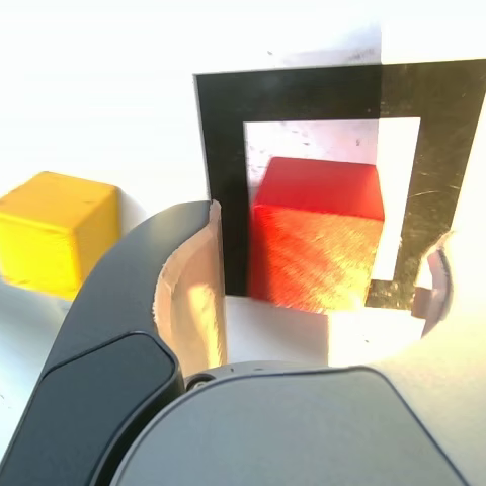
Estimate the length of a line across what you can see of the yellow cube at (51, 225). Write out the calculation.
Actual size ≈ 5.4 cm
Edge pixels: (33, 290), (66, 175)
Size in the image = sqrt((66 - 33)^2 + (290 - 175)^2) = 120 px
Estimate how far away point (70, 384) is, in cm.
6.8
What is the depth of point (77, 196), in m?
0.172
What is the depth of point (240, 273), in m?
0.194
